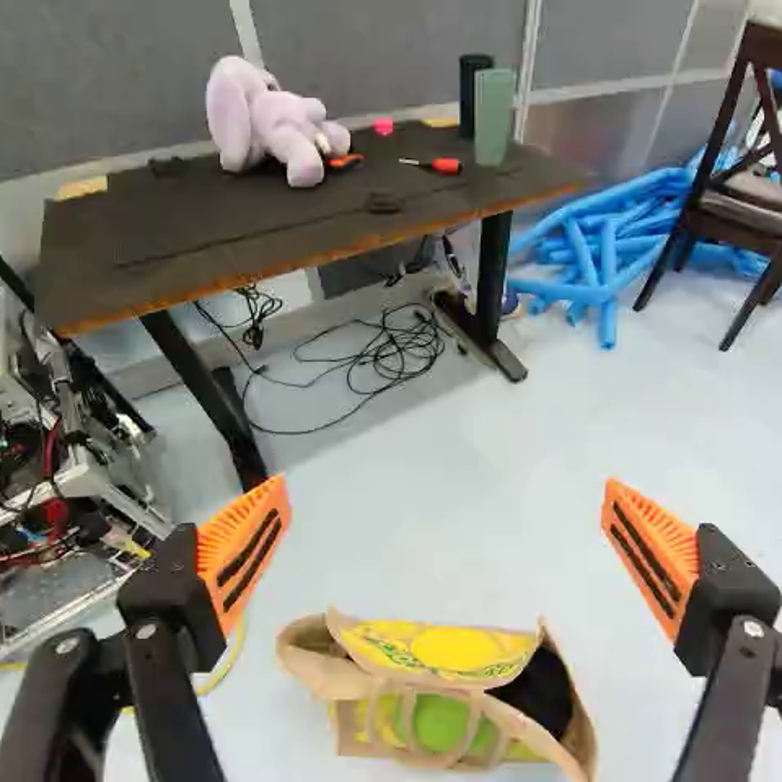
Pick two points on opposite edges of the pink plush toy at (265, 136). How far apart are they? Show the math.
Real span ~ 15.6 cm
Endpoints: (247, 169), (289, 93)
Span in the image = sqrt((289 - 247)**2 + (169 - 93)**2) = 87 px
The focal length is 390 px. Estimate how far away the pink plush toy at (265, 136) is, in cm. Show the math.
Distance = focal length * real span / span in the image = 390 * 15.6 / 87 = 69.9 cm
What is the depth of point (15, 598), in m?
0.837
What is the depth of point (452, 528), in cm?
100.8
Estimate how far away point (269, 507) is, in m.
0.158
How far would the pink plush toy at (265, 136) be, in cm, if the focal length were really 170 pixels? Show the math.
Distance = focal length * real span / span in the image = 170 * 15.6 / 87 = 30.5 cm
